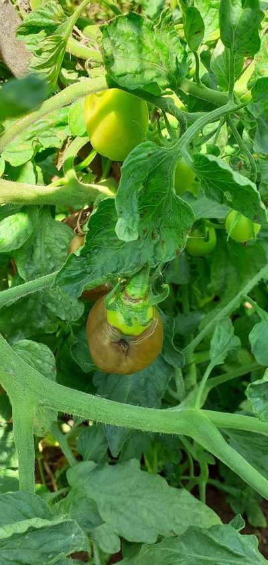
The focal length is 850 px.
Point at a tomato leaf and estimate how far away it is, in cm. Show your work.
Location: (139, 505)
Opposite edges: (67, 475), (209, 526)
Size in pixels = √((209 - 67)² + (526 - 475)²) = 151 px
Real size ≈ 11.8 cm
Distance from the camera = focal length × real size / size in pixels = 850 × 11.8 / 151 = 66.4 cm
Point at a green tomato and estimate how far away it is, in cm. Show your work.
Location: (115, 122)
Opposite edges: (108, 90), (123, 160)
Size in pixels = √((123 - 108)² + (160 - 90)²) = 72 px
Real size ≈ 4.7 cm
Distance from the camera = focal length × real size / size in pixels = 850 × 4.7 / 72 = 55.5 cm
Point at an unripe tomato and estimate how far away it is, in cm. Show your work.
Location: (121, 344)
Opposite edges: (86, 333), (159, 353)
Size in pixels = √((159 - 86)² + (353 - 333)²) = 76 px
Real size ≈ 5.3 cm
Distance from the camera = focal length × real size / size in pixels = 850 × 5.3 / 76 = 59.3 cm
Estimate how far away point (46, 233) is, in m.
0.65
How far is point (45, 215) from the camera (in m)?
0.65
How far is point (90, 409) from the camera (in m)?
0.56
